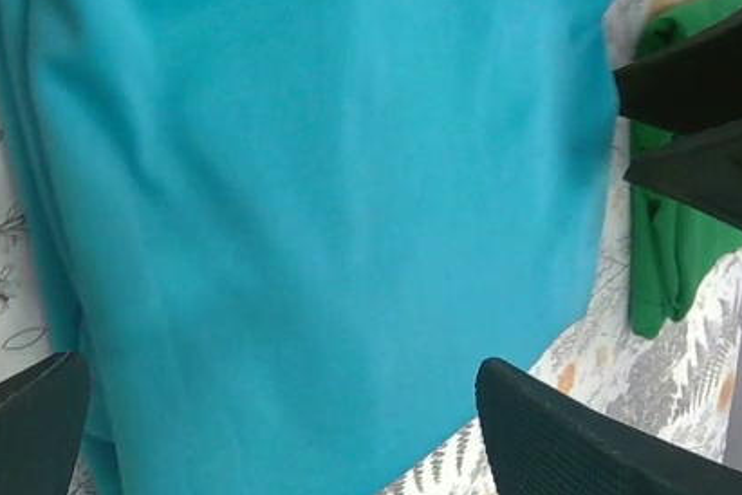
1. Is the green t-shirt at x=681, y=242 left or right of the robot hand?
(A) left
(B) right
B
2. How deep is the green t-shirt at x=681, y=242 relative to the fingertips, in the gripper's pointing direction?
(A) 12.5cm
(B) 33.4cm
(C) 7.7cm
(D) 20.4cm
D
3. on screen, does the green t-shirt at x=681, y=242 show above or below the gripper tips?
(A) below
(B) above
B
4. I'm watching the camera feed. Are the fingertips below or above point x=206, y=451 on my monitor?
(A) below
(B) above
B
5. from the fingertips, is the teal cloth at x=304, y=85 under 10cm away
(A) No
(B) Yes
B
